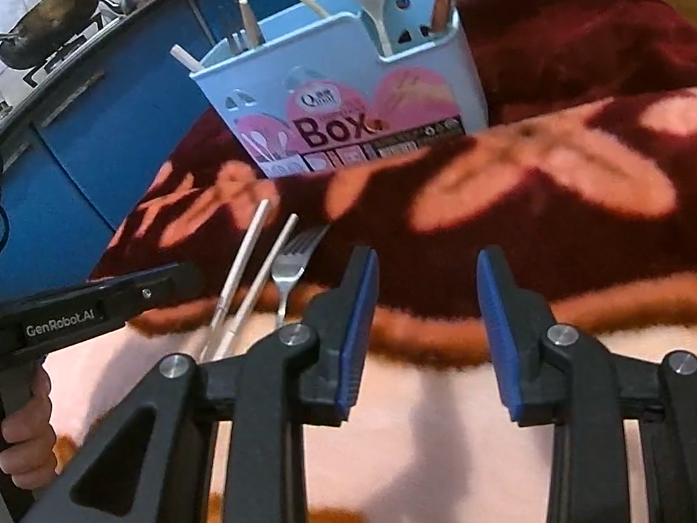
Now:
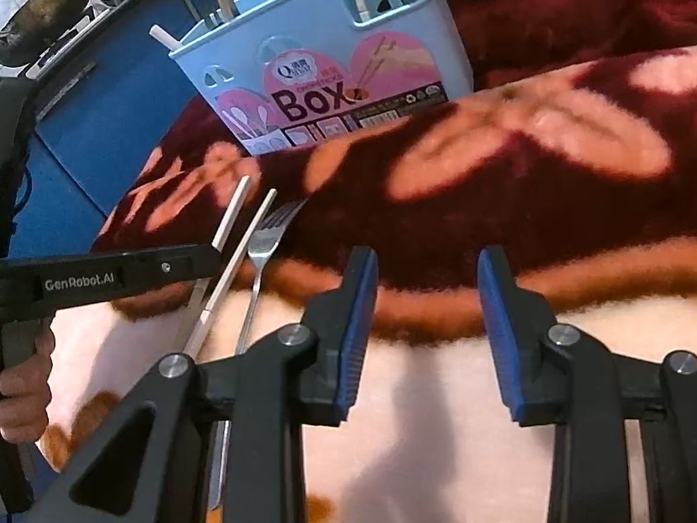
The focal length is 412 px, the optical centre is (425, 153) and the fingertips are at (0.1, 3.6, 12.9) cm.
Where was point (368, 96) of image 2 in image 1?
[389, 127]
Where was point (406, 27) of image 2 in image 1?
[429, 62]
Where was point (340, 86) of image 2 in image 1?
[362, 117]
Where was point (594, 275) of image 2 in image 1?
[606, 306]
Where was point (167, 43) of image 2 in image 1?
[188, 63]
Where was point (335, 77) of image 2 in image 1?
[358, 108]
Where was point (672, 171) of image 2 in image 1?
[678, 210]
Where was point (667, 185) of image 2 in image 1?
[673, 224]
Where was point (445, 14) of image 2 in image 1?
[465, 50]
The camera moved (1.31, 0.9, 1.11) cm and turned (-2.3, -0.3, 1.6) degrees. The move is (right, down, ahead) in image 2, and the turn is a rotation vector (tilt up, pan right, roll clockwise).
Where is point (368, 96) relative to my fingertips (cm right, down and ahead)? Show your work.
Same point in image 1: (389, 127)
Lens distortion: small
Without the rotation = (389, 127) rotated by (2.3, 0.3, -1.6) degrees = (390, 111)
Shift in x = 390 − 368 = 22 px
Pixels from centre = 390 − 425 = -35 px
Depth = (focal length × move right − pixels from centre × move ahead) ÷ shift = (412 × 1.31 − (-35) × 1.11) ÷ 22 = (539.72 − (-38.85)) ÷ 22 = 578.57 ÷ 22 = 26.3 cm
Right of the camera = (x − centre x) × depth ÷ focal length = (368 − 425) × 26.3 ÷ 412 = -3.6 cm
Down from the camera = (y − centre y) × depth ÷ focal length = (96 − 153) × 26.3 ÷ 412 = -3.6 cm
Offset = (right, down, depth) − fingertips = (-3.6, -3.6, 26.3) − (0.1, 3.6, 12.9) = (-3.7, -7.2, 13.4) cm
Between the fingers? no
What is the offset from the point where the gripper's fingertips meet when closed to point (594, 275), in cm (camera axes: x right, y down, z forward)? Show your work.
Same point in image 1: (606, 306)
Lens distortion: too large to triangulate
Depth by eye ≈ 13.3 cm
Right of the camera ≈ 6.0 cm
Down from the camera ≈ 4.3 cm
Offset = (right, down, depth) − fingertips = (6.0, 4.3, 13.3) − (0.1, 3.6, 12.9) = (5.9, 0.7, 0.4) cm
Between the fingers? no
